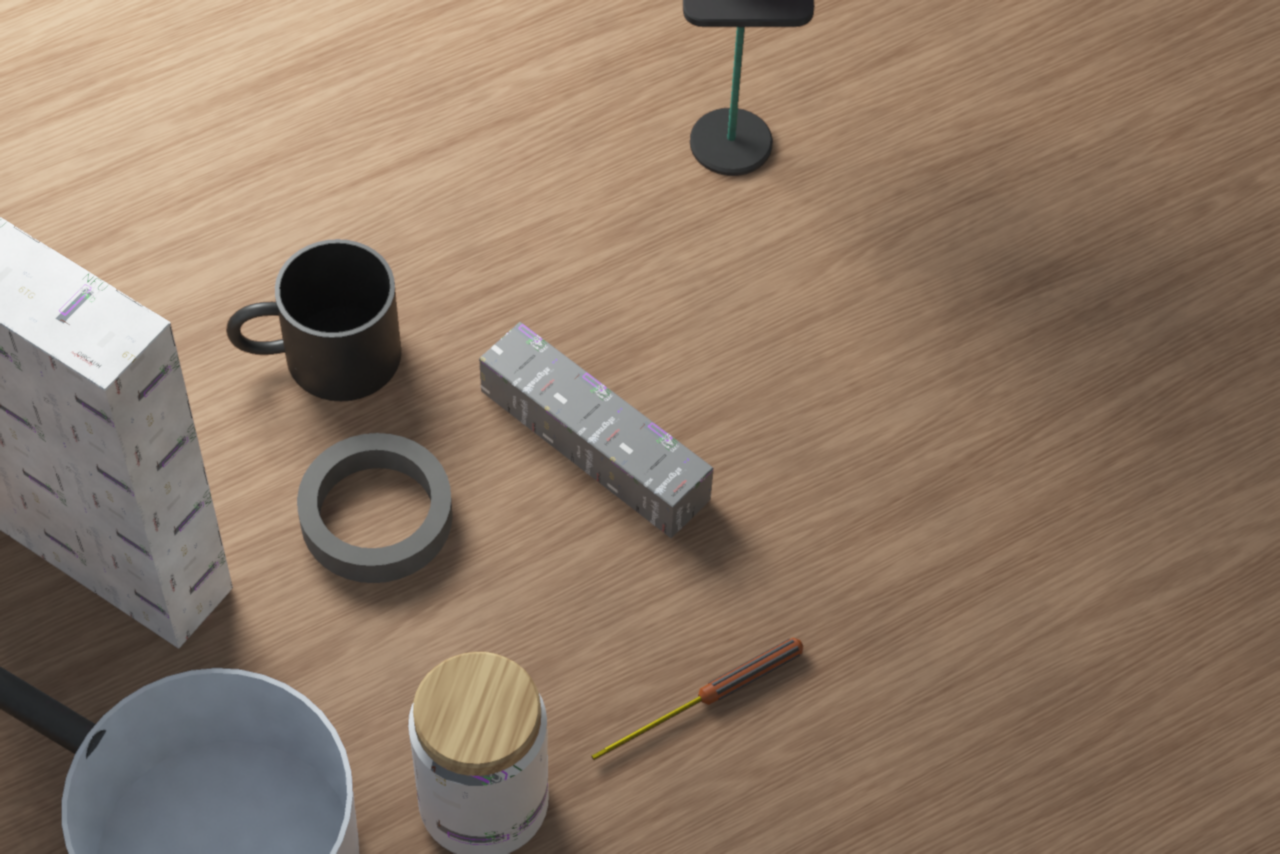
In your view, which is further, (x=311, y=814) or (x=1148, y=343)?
(x=1148, y=343)

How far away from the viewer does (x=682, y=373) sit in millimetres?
1774

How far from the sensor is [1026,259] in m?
1.83

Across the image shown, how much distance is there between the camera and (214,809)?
158.7 cm

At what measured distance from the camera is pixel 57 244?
1.82m

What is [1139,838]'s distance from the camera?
5.232 feet

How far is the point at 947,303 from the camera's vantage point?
1811 millimetres

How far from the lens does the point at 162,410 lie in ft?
4.79

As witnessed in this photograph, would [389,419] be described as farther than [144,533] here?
Yes

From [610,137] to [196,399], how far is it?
1.213ft

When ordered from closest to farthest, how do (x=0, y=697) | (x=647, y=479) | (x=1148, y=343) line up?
(x=0, y=697)
(x=647, y=479)
(x=1148, y=343)

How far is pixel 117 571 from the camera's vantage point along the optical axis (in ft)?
5.28

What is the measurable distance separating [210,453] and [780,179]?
46.5 centimetres

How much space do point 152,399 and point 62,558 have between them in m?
0.26

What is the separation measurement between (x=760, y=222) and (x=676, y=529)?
0.885ft

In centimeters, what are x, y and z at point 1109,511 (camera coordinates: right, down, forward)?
(31.9, 5.7, 172.2)

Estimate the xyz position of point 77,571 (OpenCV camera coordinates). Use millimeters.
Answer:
(-368, 94, 1659)
